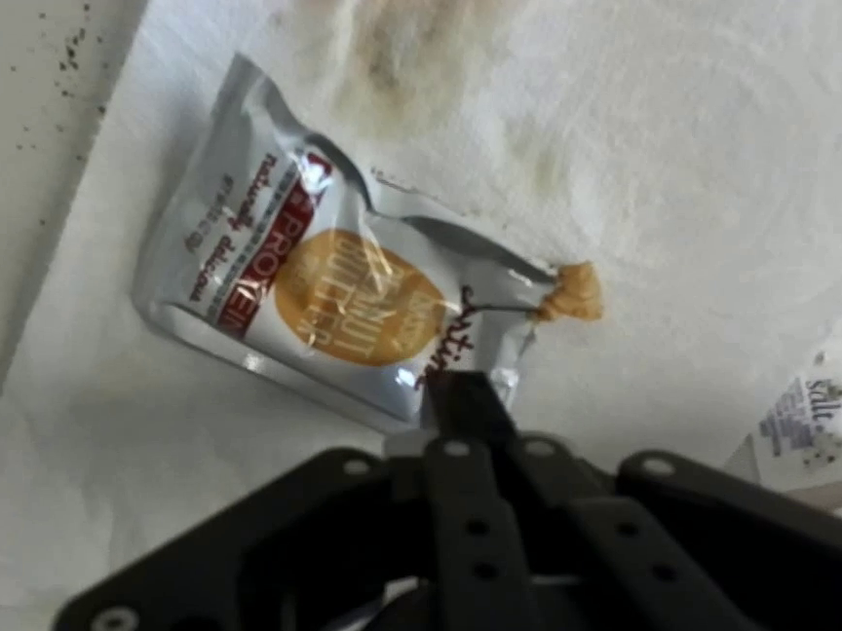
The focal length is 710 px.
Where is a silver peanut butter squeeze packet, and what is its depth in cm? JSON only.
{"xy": [316, 274], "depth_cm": 17.8}
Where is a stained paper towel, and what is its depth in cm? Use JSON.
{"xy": [693, 142], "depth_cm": 16.8}
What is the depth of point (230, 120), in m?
0.169
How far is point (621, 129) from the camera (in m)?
0.169
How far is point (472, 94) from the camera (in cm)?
16.9
